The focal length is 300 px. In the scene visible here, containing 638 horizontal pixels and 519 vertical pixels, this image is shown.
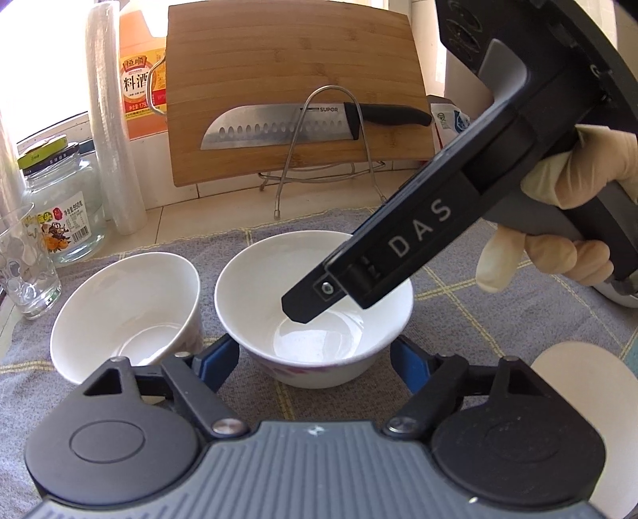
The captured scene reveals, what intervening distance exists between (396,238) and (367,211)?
0.277 meters

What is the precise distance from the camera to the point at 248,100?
29.5 cm

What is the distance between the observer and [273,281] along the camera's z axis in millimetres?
191

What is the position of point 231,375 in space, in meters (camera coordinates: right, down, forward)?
(-0.053, 0.068, 0.173)

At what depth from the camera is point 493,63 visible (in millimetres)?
91

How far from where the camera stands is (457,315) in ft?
0.702

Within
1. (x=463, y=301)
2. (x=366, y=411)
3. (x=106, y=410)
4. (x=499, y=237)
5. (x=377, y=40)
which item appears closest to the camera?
(x=106, y=410)

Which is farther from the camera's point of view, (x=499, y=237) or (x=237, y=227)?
(x=237, y=227)

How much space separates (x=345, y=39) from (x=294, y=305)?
375 millimetres

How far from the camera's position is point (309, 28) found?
295mm

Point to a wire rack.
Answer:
(327,151)

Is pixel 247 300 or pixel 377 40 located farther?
pixel 377 40

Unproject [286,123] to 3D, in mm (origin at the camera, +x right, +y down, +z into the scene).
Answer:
(-34, -164, 310)

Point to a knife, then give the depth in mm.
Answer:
(307,125), 318 mm

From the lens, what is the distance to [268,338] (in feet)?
0.572

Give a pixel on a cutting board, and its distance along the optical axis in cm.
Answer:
[295, 87], 30.8 cm

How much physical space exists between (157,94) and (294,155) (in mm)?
208

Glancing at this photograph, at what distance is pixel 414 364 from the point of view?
0.115m

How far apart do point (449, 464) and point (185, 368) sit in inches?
3.37

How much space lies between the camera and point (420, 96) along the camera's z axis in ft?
1.193
